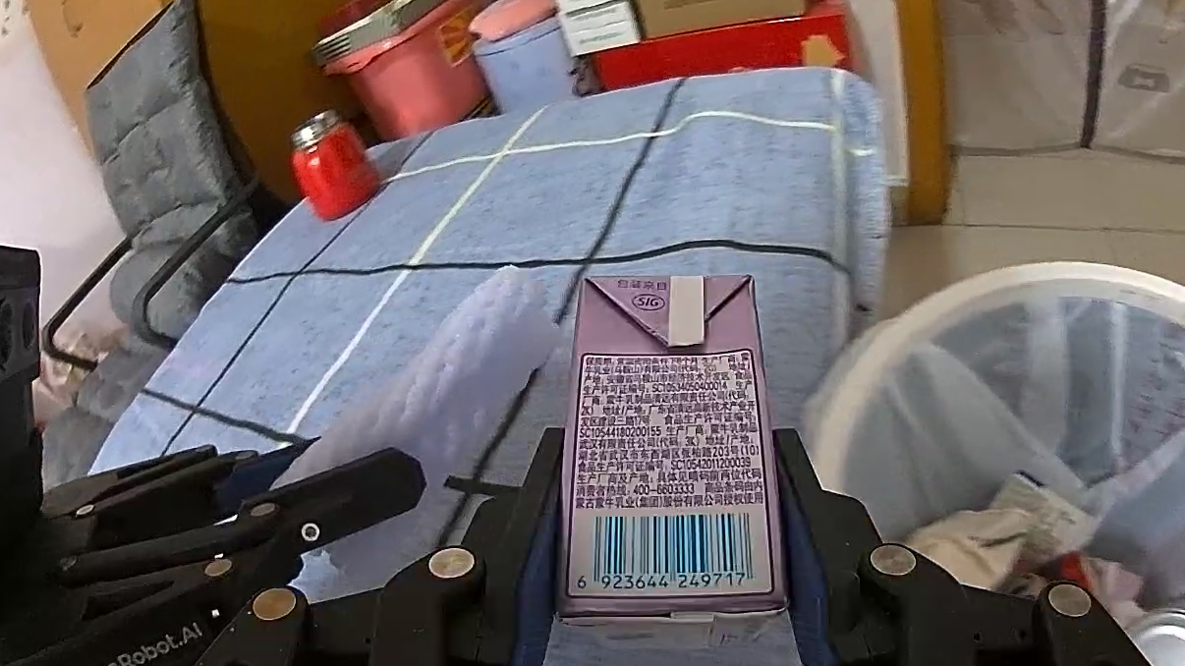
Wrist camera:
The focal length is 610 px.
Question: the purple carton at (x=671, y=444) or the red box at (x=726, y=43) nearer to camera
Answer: the purple carton

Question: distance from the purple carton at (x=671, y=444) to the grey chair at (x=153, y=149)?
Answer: approx. 897 millimeters

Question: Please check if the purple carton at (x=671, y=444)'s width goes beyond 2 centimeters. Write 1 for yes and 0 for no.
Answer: 1

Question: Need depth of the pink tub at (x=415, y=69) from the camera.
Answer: approx. 895 millimeters

